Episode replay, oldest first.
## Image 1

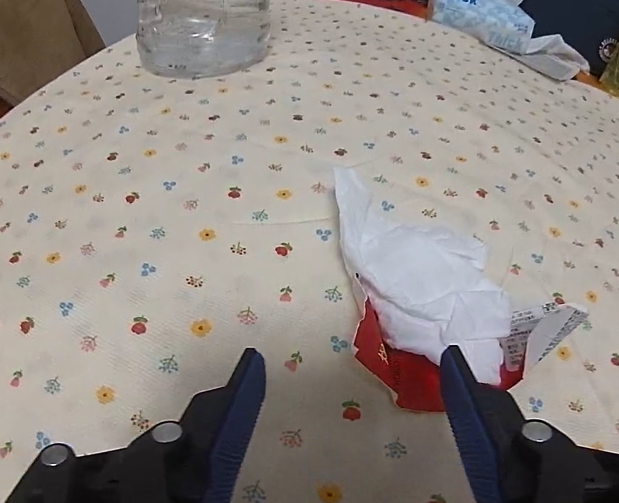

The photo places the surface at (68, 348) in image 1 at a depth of 14 cm.
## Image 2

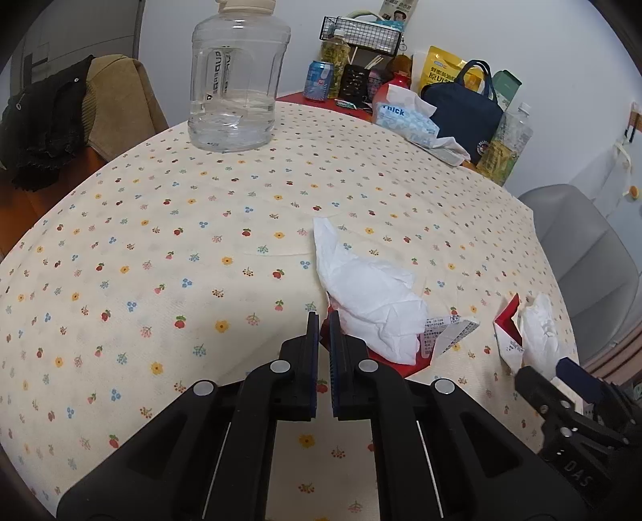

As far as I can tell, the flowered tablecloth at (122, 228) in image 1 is 18 cm from the camera.
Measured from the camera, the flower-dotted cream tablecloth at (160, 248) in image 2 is 16 cm away.
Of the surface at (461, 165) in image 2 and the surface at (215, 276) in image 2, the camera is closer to the surface at (215, 276) in image 2.
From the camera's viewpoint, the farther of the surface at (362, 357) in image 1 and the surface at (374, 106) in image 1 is the surface at (374, 106) in image 1.
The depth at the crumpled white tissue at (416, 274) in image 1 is 16 cm.
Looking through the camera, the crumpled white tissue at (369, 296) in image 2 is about 15 cm away.
